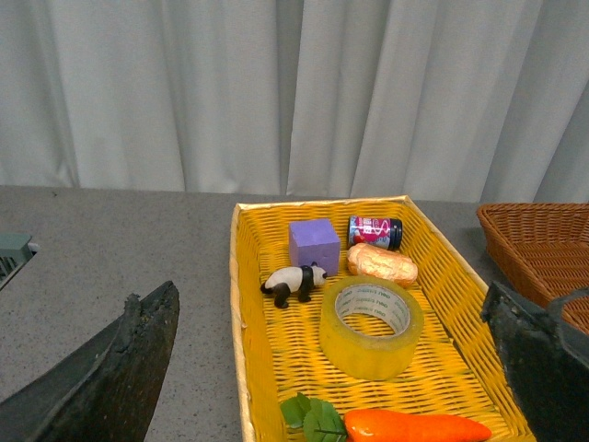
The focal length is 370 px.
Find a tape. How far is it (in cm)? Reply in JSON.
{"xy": [373, 358], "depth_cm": 36.9}
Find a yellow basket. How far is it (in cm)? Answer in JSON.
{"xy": [455, 377], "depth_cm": 39.3}
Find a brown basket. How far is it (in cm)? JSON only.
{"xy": [537, 239], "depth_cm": 61.9}
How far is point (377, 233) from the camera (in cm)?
54.8
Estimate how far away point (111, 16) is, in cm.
55.6
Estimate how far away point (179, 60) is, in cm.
60.7
